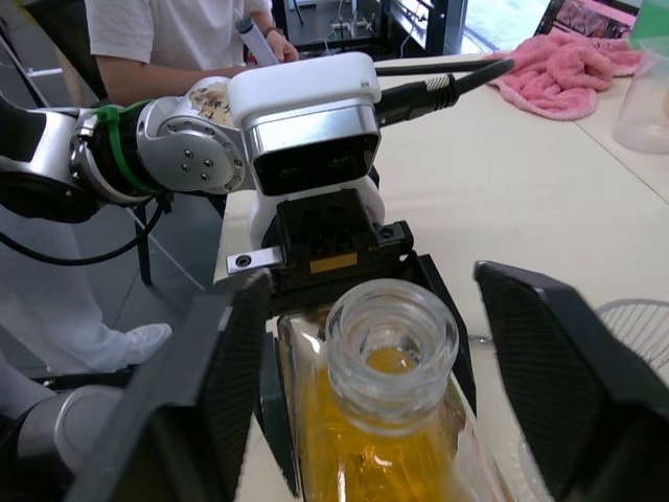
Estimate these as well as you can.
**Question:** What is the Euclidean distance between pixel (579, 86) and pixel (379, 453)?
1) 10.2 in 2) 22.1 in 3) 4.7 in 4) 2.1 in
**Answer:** 2

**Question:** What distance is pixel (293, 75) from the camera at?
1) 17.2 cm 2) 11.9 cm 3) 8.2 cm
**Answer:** 2

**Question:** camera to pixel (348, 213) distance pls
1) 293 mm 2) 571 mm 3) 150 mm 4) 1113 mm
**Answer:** 3

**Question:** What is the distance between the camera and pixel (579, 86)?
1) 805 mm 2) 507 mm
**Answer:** 2

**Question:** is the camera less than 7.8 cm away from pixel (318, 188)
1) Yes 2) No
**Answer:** 2

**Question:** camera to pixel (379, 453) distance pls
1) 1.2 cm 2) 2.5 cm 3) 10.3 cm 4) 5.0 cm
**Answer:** 3

